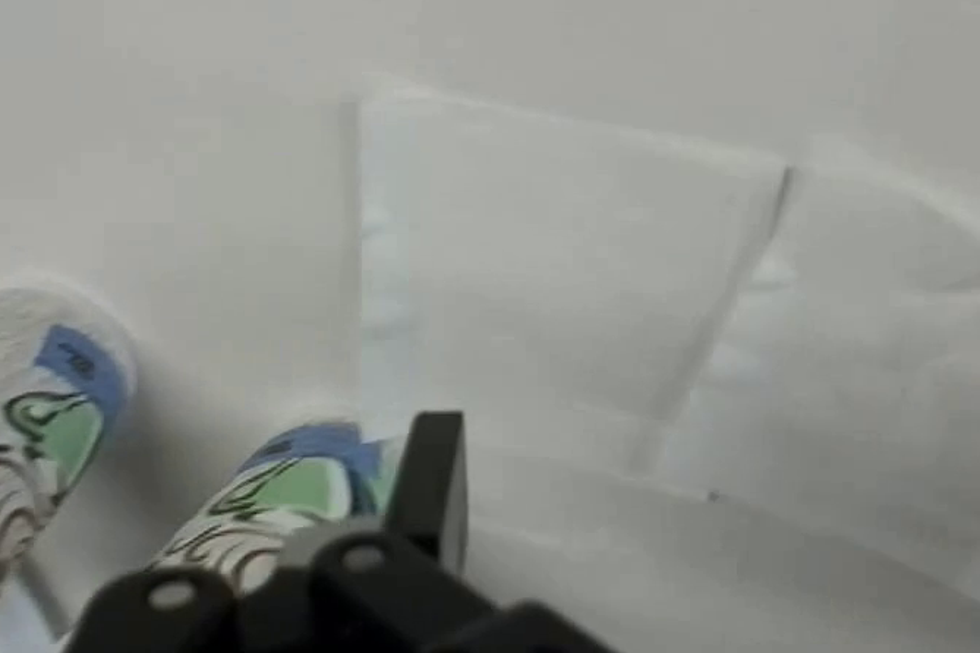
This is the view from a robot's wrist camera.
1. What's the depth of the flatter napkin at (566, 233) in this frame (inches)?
Close to 12.6 inches.
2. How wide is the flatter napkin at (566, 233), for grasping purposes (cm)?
Best guess: 11.2 centimeters.
